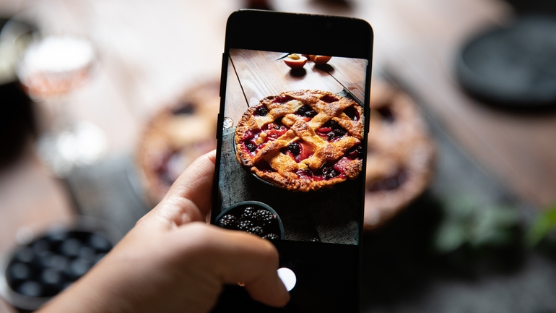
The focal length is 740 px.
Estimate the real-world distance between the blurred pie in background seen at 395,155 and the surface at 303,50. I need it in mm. 277 mm
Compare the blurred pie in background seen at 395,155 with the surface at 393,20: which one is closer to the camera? The blurred pie in background seen at 395,155
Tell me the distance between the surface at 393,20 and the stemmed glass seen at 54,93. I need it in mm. 376 mm
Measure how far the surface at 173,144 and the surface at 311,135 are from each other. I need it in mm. 287 mm
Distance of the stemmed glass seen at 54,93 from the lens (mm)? 665 mm
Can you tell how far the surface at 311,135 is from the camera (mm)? 374 mm
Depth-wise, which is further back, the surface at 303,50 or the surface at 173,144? The surface at 173,144
